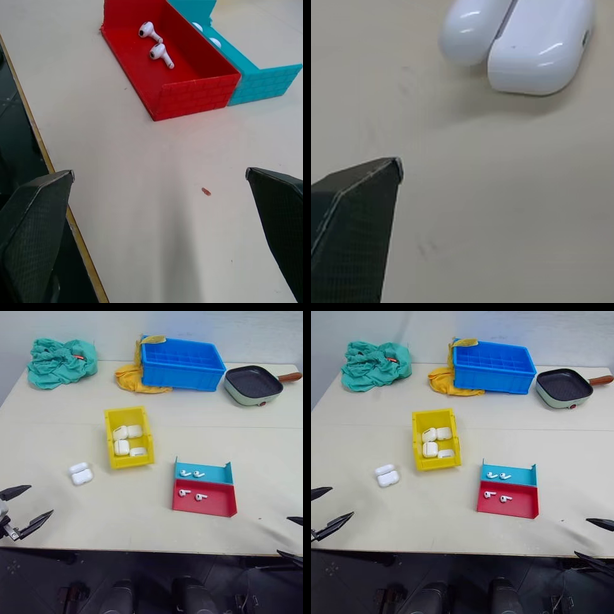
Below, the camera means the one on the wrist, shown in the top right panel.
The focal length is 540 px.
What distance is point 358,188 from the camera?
8.1 centimetres

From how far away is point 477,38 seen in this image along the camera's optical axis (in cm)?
21.4

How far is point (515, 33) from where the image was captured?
0.708 feet

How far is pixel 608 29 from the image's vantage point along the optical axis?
0.232 meters

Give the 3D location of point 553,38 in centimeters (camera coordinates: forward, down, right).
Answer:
(21.0, -4.5, 3.6)

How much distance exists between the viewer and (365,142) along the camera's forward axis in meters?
0.244

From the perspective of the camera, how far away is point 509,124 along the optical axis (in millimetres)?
219

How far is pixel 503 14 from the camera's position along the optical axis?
220mm

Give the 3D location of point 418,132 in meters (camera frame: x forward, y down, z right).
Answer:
(0.235, -0.008, -0.019)

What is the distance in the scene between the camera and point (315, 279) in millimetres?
67

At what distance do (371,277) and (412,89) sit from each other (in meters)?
0.173

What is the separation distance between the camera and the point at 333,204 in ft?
0.241

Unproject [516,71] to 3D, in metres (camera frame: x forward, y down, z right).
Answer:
(0.210, -0.031, 0.021)

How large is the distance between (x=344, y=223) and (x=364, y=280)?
0.043 feet
